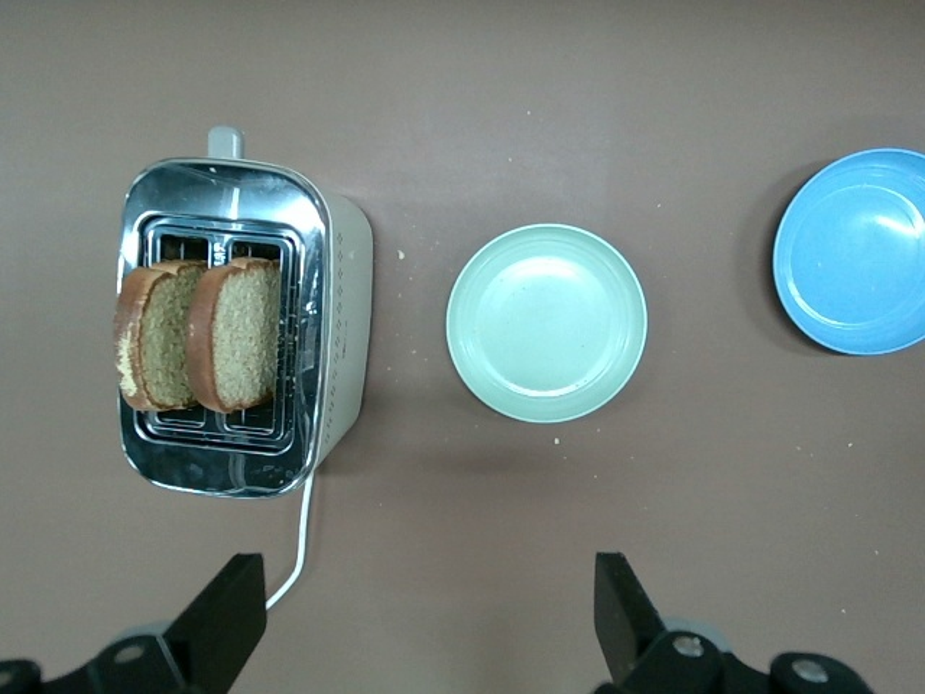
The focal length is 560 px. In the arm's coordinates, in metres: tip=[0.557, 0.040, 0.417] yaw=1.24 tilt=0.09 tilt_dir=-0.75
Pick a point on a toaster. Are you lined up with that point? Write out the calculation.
Toaster: at (217, 208)
Spot straight below the gripper: (472, 344)
Error right in the image ≈ -0.171 m
Error up in the image ≈ 0.125 m
Image right, in the arm's axes = (cos(yaw), sin(yaw)) = (cos(1.24), sin(1.24)) = (0.325, 0.946)
Image up, in the arm's axes = (-sin(yaw), cos(yaw)) = (-0.946, 0.325)
Move = error right · image right + error up · image up = -0.171 · (0.325, 0.946) + 0.125 · (-0.946, 0.325) = (-0.174, -0.121) m
Target = tip + move = (0.557, 0.040) + (-0.174, -0.121) = (0.383, -0.081) m
Distance to move = √((-0.174)² + (-0.121)²) = 0.212 m
Lined up (within 0.02 m)? 0.212 ≥ 0.02, so no
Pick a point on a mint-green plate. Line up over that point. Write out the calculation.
Mint-green plate: at (547, 321)
Spot straight below the gripper: (472, 344)
Error right in the image ≈ 0.076 m
Error up in the image ≈ 0.022 m
Image right, in the arm's axes = (cos(yaw), sin(yaw)) = (cos(1.24), sin(1.24)) = (0.325, 0.946)
Image up, in the arm's axes = (-sin(yaw), cos(yaw)) = (-0.946, 0.325)
Move = error right · image right + error up · image up = 0.076 · (0.325, 0.946) + 0.022 · (-0.946, 0.325) = (0.004, 0.079) m
Target = tip + move = (0.557, 0.040) + (0.004, 0.079) = (0.561, 0.119) m
Distance to move = √(0.004² + 0.079²) = 0.079 m
Lined up to begin with (within 0.02 m)? 0.079 ≥ 0.02, so no
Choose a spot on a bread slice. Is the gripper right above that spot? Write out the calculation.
Bread slice: at (233, 326)
Spot straight below the gripper: (472, 344)
Error right in the image ≈ -0.155 m
Error up in the image ≈ 0.046 m
Image right, in the arm's axes = (cos(yaw), sin(yaw)) = (cos(1.24), sin(1.24)) = (0.325, 0.946)
Image up, in the arm's axes = (-sin(yaw), cos(yaw)) = (-0.946, 0.325)
Move = error right · image right + error up · image up = -0.155 · (0.325, 0.946) + 0.046 · (-0.946, 0.325) = (-0.094, -0.132) m
Target = tip + move = (0.557, 0.040) + (-0.094, -0.132) = (0.463, -0.092) m
Distance to move = √((-0.094)² + (-0.132)²) = 0.162 m
Lined up (within 0.02 m)? 0.162 ≥ 0.02, so no
